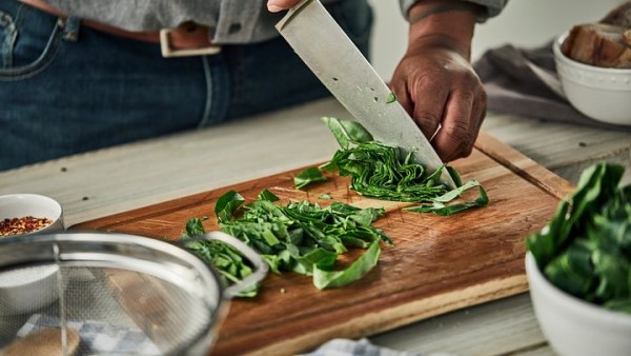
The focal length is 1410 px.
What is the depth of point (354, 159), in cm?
128.6
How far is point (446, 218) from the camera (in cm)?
122.1
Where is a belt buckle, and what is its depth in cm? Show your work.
Location: (183, 51)
Edges: (160, 43), (218, 53)
Apparent size = √((218 − 160)² + (53 − 43)²) = 59 px
Real size ≈ 6.0 cm
Distance from the camera = focal length × real size ÷ apparent size = 1410 × 6.0 ÷ 59 = 143.4 cm
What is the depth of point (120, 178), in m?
1.376
